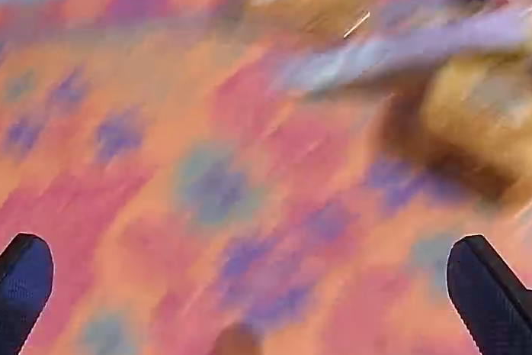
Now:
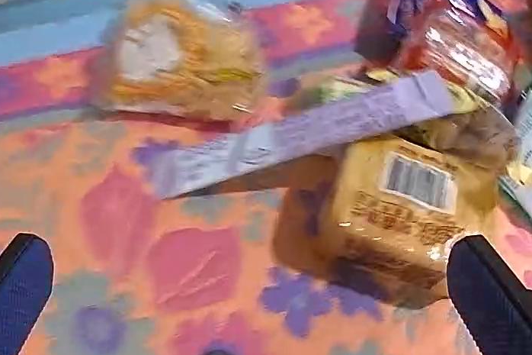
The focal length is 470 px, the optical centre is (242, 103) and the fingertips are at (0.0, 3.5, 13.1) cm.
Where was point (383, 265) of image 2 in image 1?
[467, 161]
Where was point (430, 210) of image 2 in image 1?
[505, 126]
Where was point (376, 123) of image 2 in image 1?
[465, 51]
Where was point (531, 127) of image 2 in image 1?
out of view
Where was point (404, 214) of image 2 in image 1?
[483, 126]
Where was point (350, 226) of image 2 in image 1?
[438, 131]
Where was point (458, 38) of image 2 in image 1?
out of view
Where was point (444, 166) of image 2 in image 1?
[519, 93]
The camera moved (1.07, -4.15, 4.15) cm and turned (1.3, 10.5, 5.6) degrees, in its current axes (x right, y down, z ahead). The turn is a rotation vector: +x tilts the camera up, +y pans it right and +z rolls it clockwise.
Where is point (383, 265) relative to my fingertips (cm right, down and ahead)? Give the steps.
Match in image 1: (467, 161)
Lens distortion: noticeable, but triangulation still works here
Without the rotation = (467, 161) rotated by (-1.3, -10.5, -5.6) degrees = (374, 151)
Disparity in y = 151 − 265 = -114 px
Pixels from centre = 151 − 103 = 48 px
Depth = (focal length × move down − pixels from centre × move ahead) / disparity = (470 × (-4.15) − 48 × 4.15) / (-114) = (-1950.5 − 199.2) / (-114) = -2149.7 / (-114) = 18.9 cm
Right of the camera ≈ 6.1 cm
Down from the camera ≈ 7.0 cm
Offset = (right, down, depth) − fingertips = (6.1, 7.0, 18.9) − (0.0, 3.5, 13.1) = (6.1, 3.5, 5.8) cm
Would the fingertips close on that exact spot? no
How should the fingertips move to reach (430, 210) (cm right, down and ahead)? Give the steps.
Match in image 1: (505, 126)
Lens distortion: too large to triangulate
Estimated depth ≈ 18.0 cm
Right of the camera ≈ 7.8 cm
Down from the camera ≈ 4.4 cm
Offset = (right, down, depth) − fingertips = (7.8, 4.4, 18.0) − (0.0, 3.5, 13.1) = (7.8, 0.9, 4.9) cm
Would the fingertips close on that exact spot? no
